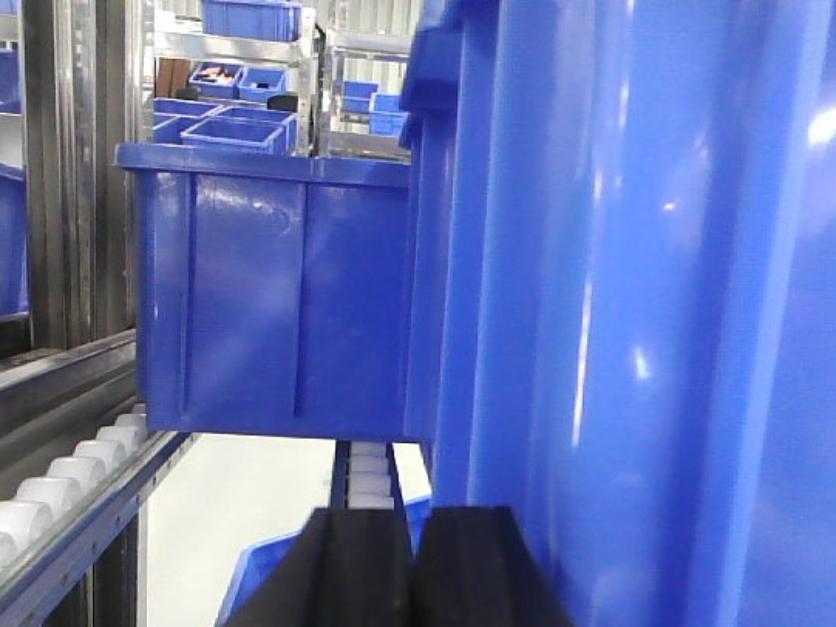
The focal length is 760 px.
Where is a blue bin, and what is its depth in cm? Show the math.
Position in the image: (272, 315)
Endpoints: (255, 432), (266, 156)
Size in the image = √((266 − 255)² + (432 − 156)²) = 276 px
Actual size ≈ 18.8 cm
Distance from the camera = focal length × actual size ÷ size in the image = 760 × 18.8 ÷ 276 = 51.8 cm
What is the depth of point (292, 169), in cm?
50.6
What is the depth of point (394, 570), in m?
0.099
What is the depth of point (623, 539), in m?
0.115
